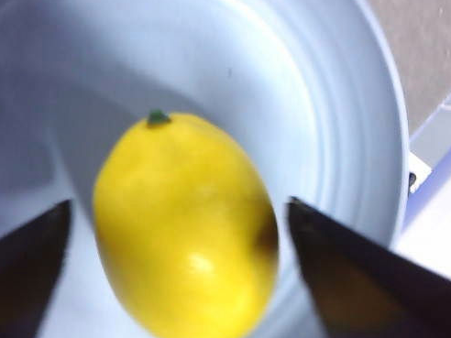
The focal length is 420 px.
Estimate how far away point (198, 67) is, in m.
0.21
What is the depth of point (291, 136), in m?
0.22
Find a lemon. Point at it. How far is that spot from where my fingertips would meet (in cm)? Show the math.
Where the fingertips would meet: at (180, 212), depth ~ 13.3 cm
Lemon: at (189, 228), depth ~ 11.3 cm
Ahead = object depth - fingertip depth = 11.3 - 13.3 = -2.0 cm
Right of the fingertips ~ 0.2 cm
Down from the fingertips ~ 0.0 cm
Distance = sqrt(ahead**2 + right**2 + down**2) = sqrt((-2.0)**2 + 0.2**2 + 0.0**2) = 2.0 cm
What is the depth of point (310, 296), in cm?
11.7
